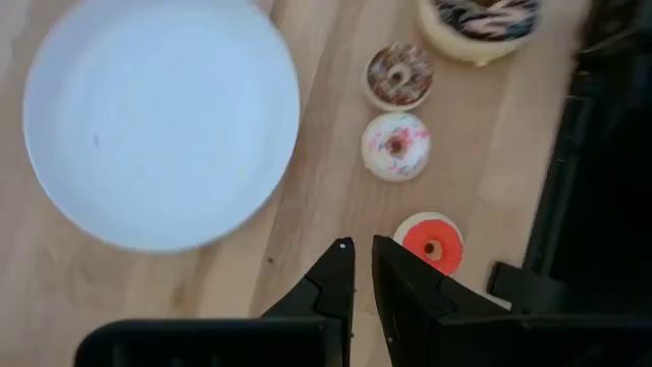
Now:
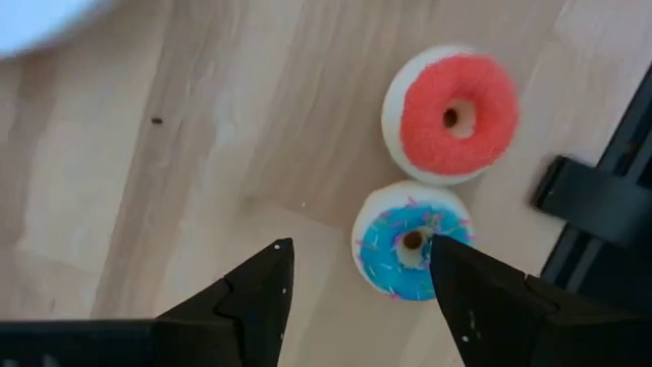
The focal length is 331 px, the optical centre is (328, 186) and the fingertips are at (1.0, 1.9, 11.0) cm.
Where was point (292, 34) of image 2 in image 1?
[341, 208]
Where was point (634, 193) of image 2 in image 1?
[549, 284]
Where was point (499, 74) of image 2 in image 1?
[449, 227]
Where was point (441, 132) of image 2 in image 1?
[424, 256]
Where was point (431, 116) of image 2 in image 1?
[418, 248]
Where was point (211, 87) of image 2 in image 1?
[299, 240]
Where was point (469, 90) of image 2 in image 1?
[435, 235]
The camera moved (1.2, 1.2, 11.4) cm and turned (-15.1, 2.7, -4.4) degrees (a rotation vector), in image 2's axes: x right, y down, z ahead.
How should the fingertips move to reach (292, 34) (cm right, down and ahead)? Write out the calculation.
Same point in image 1: (341, 208)
Lens distortion: small
With the camera's turn undone = (341, 208) rotated by (15.1, -2.7, 4.4) degrees = (327, 120)
Shift in y = 120 - 34 = 86 px
Pixels from centre = 120 - 186 = -66 px
Depth = (focal length × move down - pixels from centre × move ahead) / shift = (331 × 1.2 - (-66) × 11.4) / 86 = (397.2 - (-752.4)) / 86 = 1149.6 / 86 = 13.4 cm
Right of the camera = (x - centre x) × depth / focal length = (292 - 328) × 13.4 / 331 = -1.5 cm
Down from the camera = (y - centre y) × depth / focal length = (34 - 186) × 13.4 / 331 = -6.2 cm
From the fingertips = (right, down, depth) - fingertips = (-1.5, -6.2, 13.4) - (1.0, 1.9, 11.0) = (-2.5, -8.1, 2.4) cm
Between the fingers? no
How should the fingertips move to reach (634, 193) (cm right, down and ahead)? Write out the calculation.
Same point in image 1: (549, 284)
Lens distortion: small
With the camera's turn undone = (549, 284) rotated by (15.1, -2.7, 4.4) degrees = (513, 207)
Shift in x = 513 - 634 = -121 px
Pixels from centre = 513 - 328 = 185 px
Depth = (focal length × move right - pixels from centre × move ahead) / shift = (331 × 1.2 - 185 × 11.4) / (-121) = (397.2 - 2109) / (-121) = -1711.8 / (-121) = 14.1 cm
Right of the camera ≈ 13.2 cm
Down from the camera ≈ 0.3 cm
From the fingertips = (right, down, depth) - fingertips = (13.2, 0.3, 14.1) - (1.0, 1.9, 11.0) = (12.2, -1.6, 3.1) cm
Between the fingers? no
